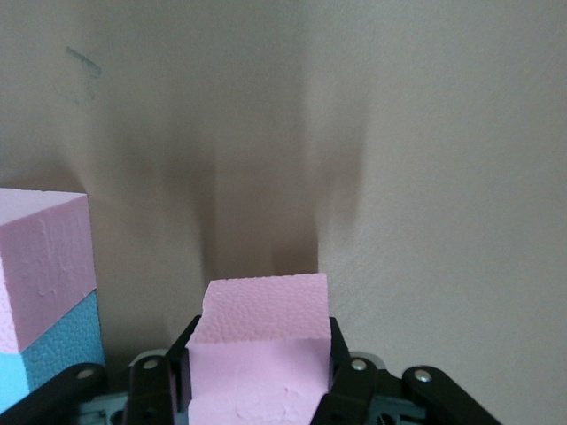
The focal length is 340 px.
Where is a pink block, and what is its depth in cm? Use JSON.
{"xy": [46, 245], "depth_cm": 16.6}
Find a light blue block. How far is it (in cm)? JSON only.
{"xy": [69, 343], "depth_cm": 18.9}
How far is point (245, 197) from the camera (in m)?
0.19
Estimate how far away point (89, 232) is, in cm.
19.9
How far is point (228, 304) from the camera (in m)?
0.15
